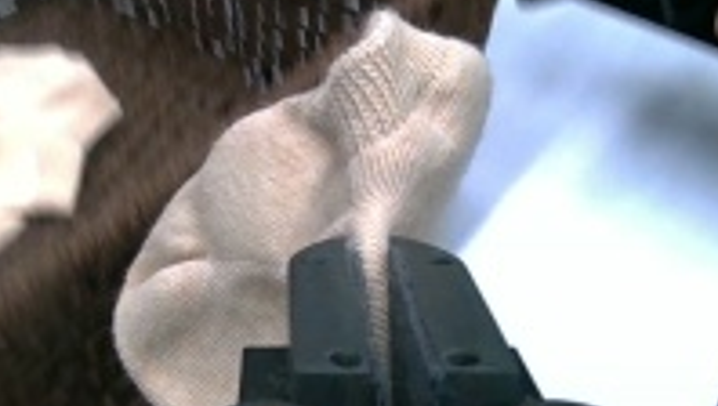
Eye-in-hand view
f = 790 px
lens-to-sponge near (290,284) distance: not in view
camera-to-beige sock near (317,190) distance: 14.1 cm
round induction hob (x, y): not in this picture
